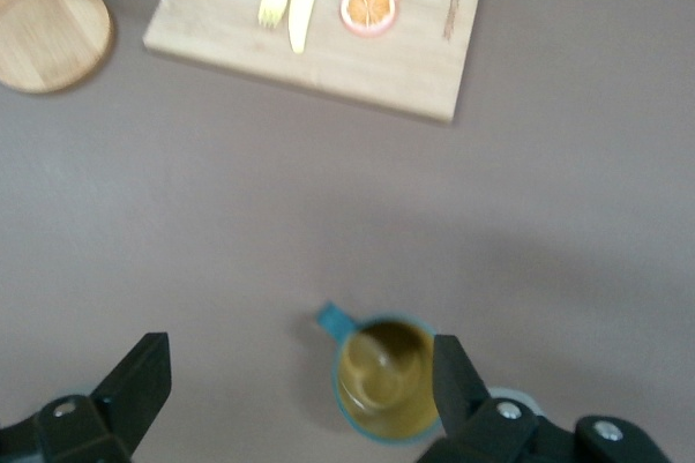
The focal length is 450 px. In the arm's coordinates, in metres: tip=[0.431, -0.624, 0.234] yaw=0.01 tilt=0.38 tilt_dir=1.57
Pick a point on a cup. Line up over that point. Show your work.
Cup: pixel (383, 364)
Where the gripper would land: (318, 341)
Gap right in the image ≈ 0.056 m
Gap up in the image ≈ -0.019 m
Image right, in the arm's axes = (cos(yaw), sin(yaw)) = (cos(0.01), sin(0.01)) = (1.000, 0.010)
Image up, in the arm's axes = (-sin(yaw), cos(yaw)) = (-0.010, 1.000)
Move = gap right · image right + gap up · image up = 0.056 · (1.000, 0.010) + (-0.019) · (-0.010, 1.000) = (0.056, -0.018) m
Target = tip + move = (0.431, -0.624) + (0.056, -0.018) = (0.487, -0.642) m
Length of the move = √(0.056² + (-0.018)²) = 0.059 m
Lined up already (within 0.02 m)? 0.059 ≥ 0.02, so no
